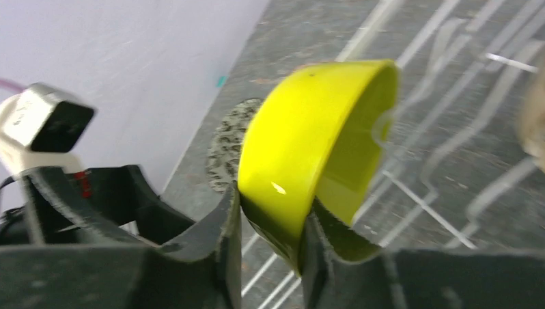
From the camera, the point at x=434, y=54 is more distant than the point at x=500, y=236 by 7.8 cm.
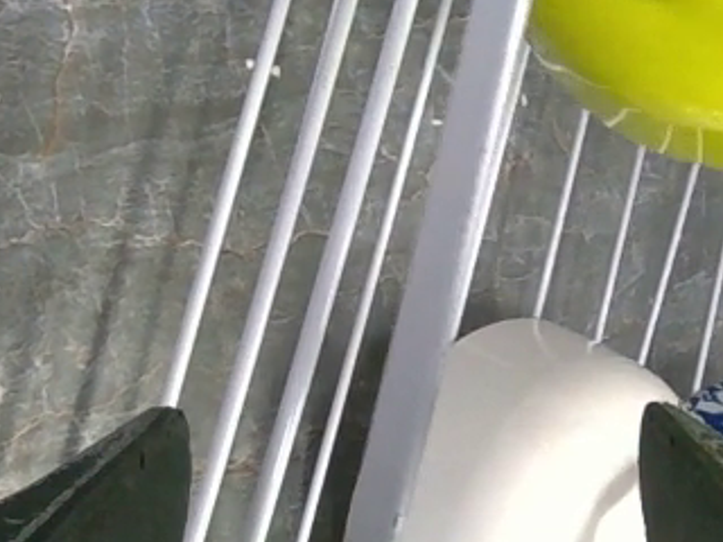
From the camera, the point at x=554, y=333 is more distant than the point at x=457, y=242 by 12.5 cm.
